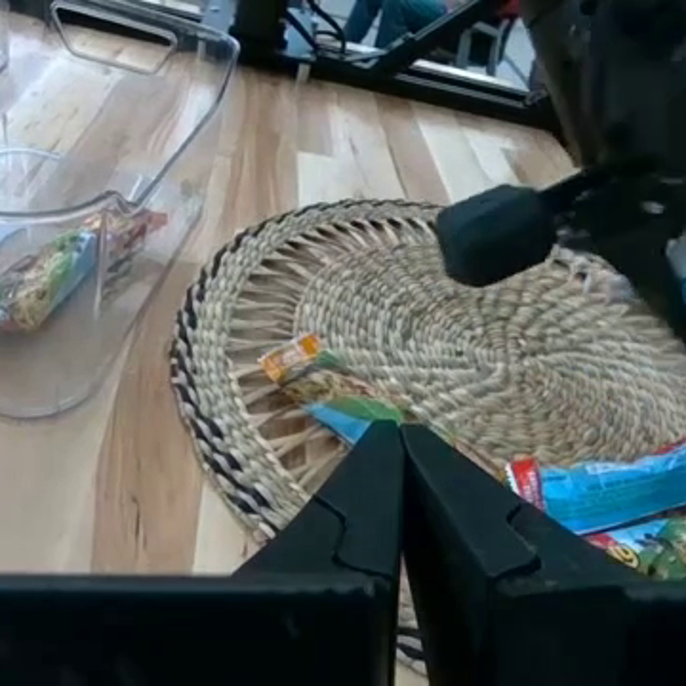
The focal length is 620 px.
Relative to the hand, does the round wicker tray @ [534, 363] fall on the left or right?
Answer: right
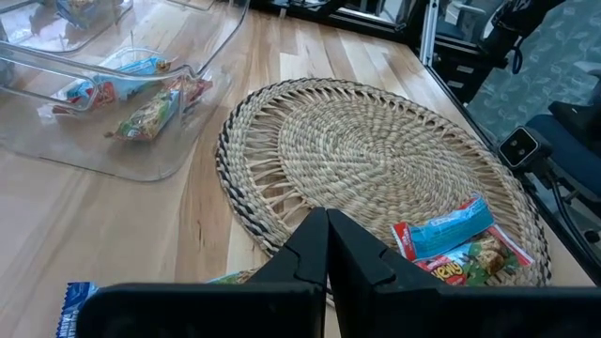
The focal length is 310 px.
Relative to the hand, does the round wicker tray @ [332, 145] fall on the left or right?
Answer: right
